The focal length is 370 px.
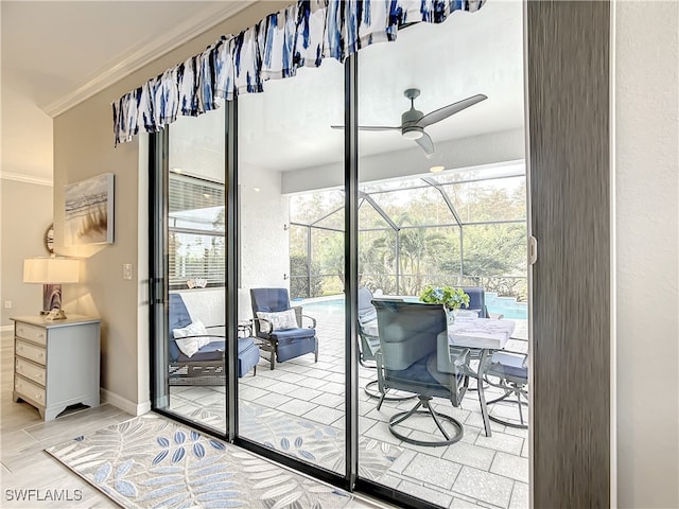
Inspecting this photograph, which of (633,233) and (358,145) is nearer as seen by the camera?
(633,233)

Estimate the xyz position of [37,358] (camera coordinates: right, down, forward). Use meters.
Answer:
(-2.36, 0.82, 2.90)

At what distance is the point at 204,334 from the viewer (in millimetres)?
2729

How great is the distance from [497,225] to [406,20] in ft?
3.03

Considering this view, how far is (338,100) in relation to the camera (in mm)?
2070

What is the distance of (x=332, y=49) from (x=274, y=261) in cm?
129

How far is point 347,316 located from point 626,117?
1.43 metres

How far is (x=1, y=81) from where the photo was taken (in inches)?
128

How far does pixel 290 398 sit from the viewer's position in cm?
244

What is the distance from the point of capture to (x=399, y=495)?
1.81m

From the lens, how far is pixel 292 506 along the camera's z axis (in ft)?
5.90

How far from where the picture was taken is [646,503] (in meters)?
1.13

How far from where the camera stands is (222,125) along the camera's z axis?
258 centimetres

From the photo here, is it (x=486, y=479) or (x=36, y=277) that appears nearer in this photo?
(x=486, y=479)

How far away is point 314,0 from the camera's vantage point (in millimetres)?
1726

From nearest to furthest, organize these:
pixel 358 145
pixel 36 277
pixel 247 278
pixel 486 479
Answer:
1. pixel 486 479
2. pixel 358 145
3. pixel 247 278
4. pixel 36 277

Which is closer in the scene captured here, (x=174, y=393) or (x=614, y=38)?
(x=614, y=38)

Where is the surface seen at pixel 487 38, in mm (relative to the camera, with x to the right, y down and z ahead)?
(679, -990, 1707)

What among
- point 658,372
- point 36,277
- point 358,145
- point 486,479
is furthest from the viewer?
point 36,277

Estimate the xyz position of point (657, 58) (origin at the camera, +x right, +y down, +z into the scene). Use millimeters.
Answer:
(955, -588, 1118)

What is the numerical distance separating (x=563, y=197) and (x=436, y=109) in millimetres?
863

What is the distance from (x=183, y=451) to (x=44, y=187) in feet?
21.5

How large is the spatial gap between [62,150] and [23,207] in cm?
380
